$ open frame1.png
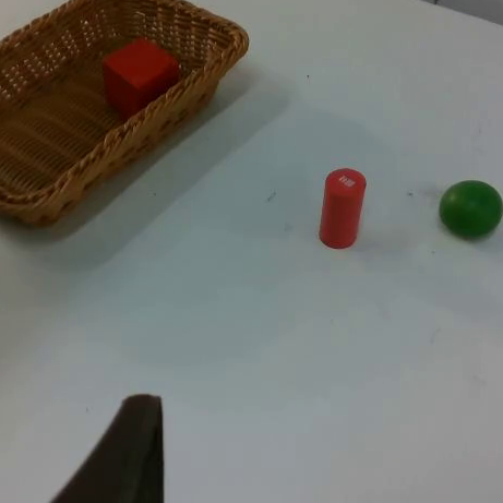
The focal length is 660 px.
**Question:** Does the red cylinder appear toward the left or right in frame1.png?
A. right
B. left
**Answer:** A. right

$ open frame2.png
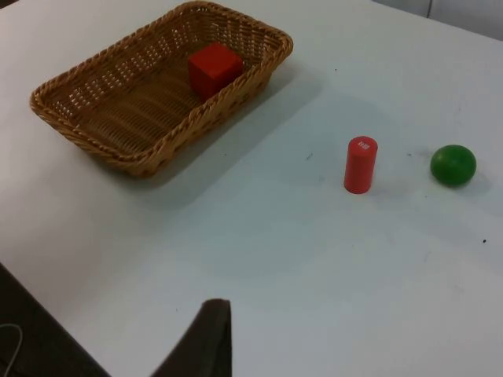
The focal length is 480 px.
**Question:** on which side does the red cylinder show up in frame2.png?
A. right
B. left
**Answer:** A. right

